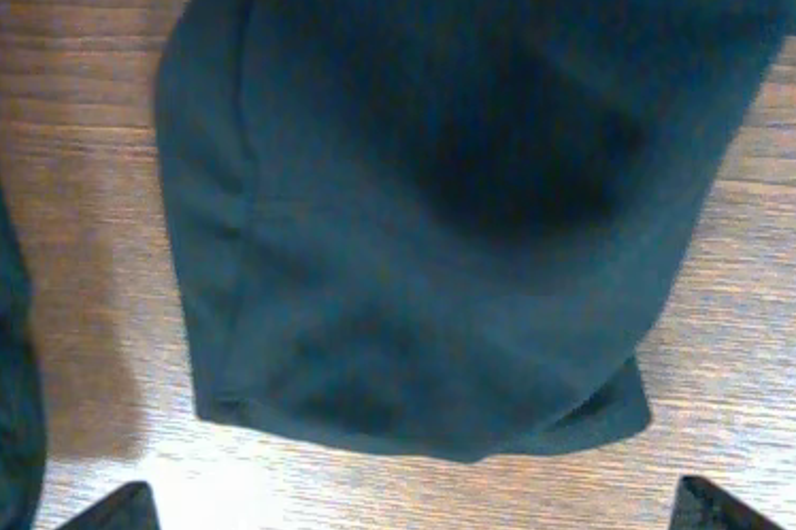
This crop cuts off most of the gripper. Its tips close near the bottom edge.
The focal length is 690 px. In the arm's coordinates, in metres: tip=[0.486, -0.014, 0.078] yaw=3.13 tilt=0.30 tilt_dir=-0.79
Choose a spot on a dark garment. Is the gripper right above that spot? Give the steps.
Dark garment: pixel (465, 67)
Where the gripper would land: (487, 337)
Error right in the image ~ -0.007 m
Error up in the image ~ 0.063 m
Image right, in the arm's axes = (cos(yaw), sin(yaw)) = (cos(3.13), sin(3.13)) = (-1.000, 0.012)
Image up, in the arm's axes = (-sin(yaw), cos(yaw)) = (-0.012, -1.000)
Move = error right * image right + error up * image up = -0.007 * (-1.000, 0.012) + 0.063 * (-0.012, -1.000) = (0.006, -0.063) m
Goal = tip + move = (0.486, -0.014) + (0.006, -0.063) = (0.492, -0.077) m
Distance to move = sqrt(0.006**2 + (-0.063)**2) = 0.063 m
Lined up (within 0.02 m)? 0.063 >= 0.02, so no
